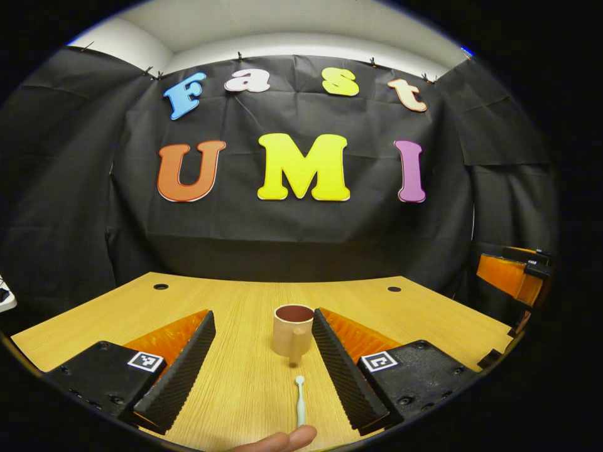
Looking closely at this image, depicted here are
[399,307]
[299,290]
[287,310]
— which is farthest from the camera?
[299,290]

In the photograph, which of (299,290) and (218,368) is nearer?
(218,368)

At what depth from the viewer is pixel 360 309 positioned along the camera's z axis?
46.0 centimetres

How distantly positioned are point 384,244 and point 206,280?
0.675m

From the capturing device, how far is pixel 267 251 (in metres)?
0.671

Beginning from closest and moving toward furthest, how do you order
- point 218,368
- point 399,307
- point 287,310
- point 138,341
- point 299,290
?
point 138,341 → point 218,368 → point 287,310 → point 399,307 → point 299,290

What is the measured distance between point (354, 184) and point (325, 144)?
0.201 meters

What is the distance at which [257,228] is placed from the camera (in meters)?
0.662

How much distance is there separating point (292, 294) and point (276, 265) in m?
0.152

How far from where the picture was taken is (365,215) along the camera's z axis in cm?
72.5

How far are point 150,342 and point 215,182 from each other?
661 mm

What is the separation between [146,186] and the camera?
58.7 centimetres

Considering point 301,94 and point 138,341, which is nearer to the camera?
point 138,341

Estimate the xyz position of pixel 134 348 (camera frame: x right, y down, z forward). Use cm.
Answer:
(-8.0, 7.1, 5.6)

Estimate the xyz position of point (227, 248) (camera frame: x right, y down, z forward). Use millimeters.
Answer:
(-253, 87, 649)

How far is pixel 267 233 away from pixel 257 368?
19.37 inches

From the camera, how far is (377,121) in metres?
0.742

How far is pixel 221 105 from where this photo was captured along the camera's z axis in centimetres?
63.5

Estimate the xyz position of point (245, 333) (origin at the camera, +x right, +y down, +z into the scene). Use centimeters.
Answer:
(-10.2, 24.0, 33.2)

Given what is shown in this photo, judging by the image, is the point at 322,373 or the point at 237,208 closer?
the point at 322,373

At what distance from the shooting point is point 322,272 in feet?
2.356

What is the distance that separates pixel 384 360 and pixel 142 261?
0.874 meters

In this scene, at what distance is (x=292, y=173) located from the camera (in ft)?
2.206
